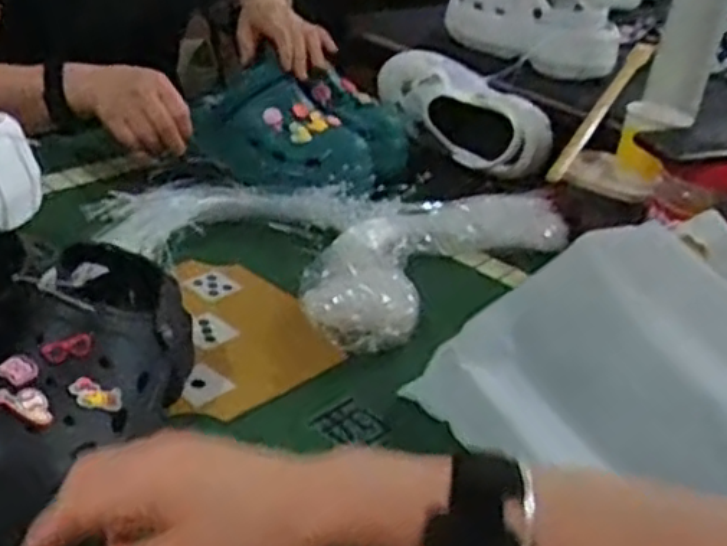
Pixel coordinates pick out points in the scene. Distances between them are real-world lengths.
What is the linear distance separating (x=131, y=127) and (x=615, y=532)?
724 millimetres

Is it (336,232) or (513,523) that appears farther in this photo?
(336,232)

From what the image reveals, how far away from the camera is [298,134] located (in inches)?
42.80

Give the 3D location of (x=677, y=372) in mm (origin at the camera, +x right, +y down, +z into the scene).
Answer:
(259, 83, 761)

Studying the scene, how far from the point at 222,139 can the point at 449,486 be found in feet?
2.67

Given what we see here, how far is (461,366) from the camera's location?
73.7 cm

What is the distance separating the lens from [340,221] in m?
1.03

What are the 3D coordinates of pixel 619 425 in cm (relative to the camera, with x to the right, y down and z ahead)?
(21.4, 12.9, 76.6)

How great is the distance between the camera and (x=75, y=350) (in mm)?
589

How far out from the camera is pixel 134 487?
36.5cm

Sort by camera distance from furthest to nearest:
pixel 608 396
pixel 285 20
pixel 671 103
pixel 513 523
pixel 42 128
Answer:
pixel 671 103
pixel 285 20
pixel 42 128
pixel 608 396
pixel 513 523

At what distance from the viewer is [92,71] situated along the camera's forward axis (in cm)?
94.7

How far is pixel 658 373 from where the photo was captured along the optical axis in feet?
2.51

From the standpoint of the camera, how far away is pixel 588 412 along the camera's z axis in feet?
2.50

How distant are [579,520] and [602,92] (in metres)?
1.07

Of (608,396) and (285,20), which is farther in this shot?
(285,20)

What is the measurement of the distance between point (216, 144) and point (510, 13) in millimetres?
586

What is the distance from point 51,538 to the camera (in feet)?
1.23

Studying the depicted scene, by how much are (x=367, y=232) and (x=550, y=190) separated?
29.9 centimetres

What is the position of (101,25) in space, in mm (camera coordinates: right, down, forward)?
(-363, -342, 1229)

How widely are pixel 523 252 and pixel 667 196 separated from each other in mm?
182

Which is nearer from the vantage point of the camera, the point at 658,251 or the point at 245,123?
the point at 658,251

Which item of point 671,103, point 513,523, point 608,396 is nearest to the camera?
point 513,523
